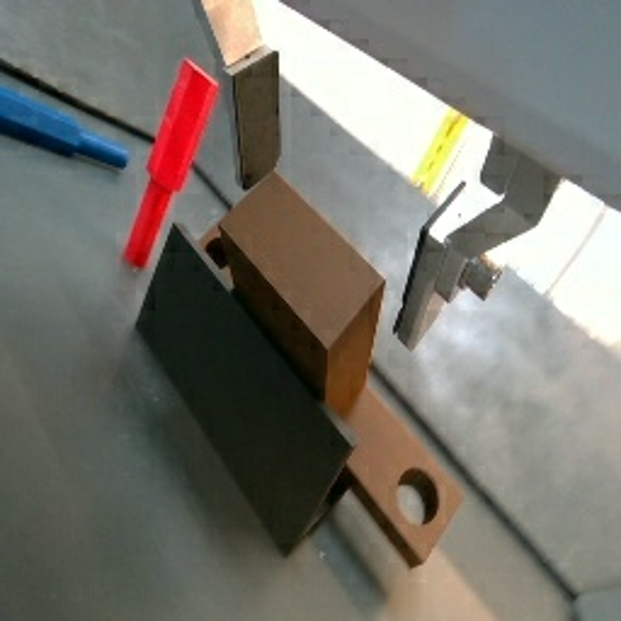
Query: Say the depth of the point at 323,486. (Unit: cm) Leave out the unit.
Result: 14.8
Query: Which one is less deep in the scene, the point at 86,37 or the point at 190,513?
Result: point at 190,513
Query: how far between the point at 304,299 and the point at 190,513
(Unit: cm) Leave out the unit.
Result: 7.5
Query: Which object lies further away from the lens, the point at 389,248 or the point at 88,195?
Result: point at 389,248
